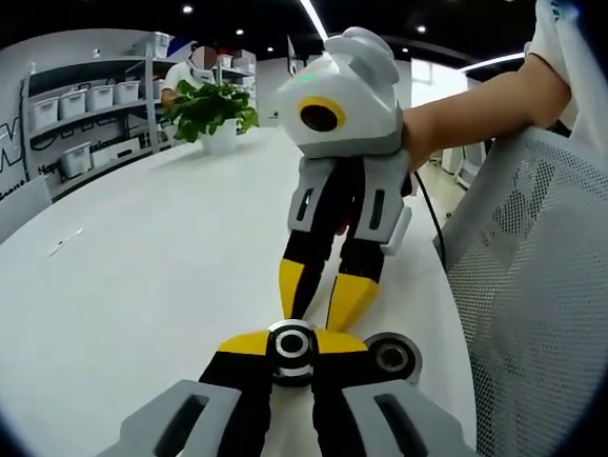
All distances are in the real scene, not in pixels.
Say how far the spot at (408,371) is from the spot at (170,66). around 3307 mm
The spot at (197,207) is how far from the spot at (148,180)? around 340 mm
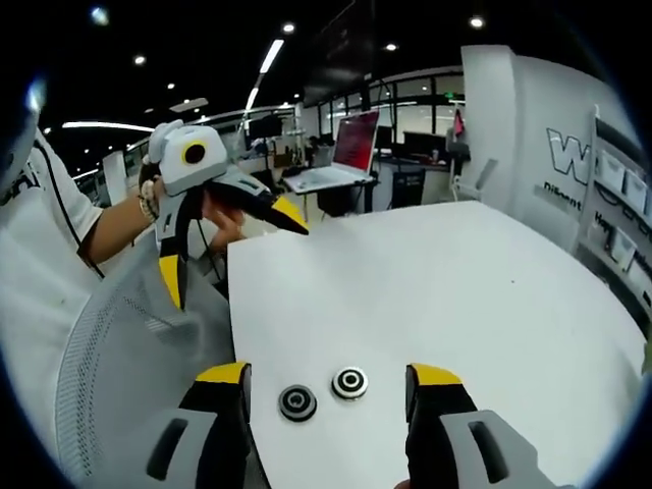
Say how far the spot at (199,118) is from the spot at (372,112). around 5134 mm
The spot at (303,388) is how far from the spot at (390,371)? around 117 mm
